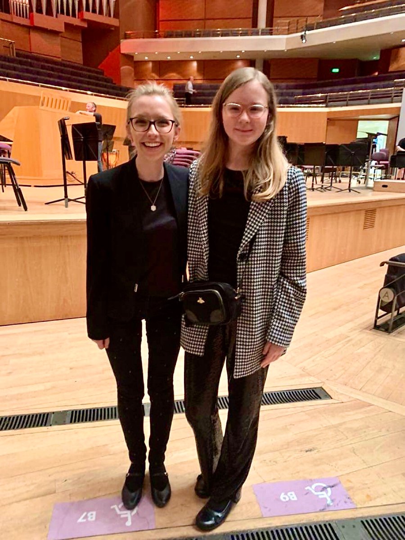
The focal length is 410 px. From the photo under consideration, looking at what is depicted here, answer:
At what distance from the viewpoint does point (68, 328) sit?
2.52 m

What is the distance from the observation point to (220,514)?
46.1 inches

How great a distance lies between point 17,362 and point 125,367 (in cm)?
124

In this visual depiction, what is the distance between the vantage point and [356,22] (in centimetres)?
1229

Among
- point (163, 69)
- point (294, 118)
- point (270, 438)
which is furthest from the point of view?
point (163, 69)

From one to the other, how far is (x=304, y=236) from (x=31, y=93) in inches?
350

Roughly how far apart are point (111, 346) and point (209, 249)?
15.0 inches

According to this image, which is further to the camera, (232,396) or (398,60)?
(398,60)

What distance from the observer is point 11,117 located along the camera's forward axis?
5172 millimetres

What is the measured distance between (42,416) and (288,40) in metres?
14.9

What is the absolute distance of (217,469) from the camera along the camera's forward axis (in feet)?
3.90

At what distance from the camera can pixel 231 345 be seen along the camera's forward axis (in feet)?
3.53

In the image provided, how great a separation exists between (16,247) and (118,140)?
5.95m

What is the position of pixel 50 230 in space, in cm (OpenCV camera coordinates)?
(-94, -25, 250)

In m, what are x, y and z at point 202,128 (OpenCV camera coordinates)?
(-0.01, -4.43, 12.74)

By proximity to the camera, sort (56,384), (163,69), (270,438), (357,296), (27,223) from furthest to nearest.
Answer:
(163,69) → (357,296) → (27,223) → (56,384) → (270,438)

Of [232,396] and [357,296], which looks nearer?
[232,396]

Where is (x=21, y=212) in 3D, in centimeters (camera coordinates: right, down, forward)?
(-127, -40, 285)

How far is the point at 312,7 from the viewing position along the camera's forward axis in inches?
552

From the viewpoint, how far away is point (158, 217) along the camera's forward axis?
39.6 inches

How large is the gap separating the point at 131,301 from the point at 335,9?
54.4 feet

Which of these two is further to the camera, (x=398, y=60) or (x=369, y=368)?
(x=398, y=60)

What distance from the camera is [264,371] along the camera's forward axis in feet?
3.68
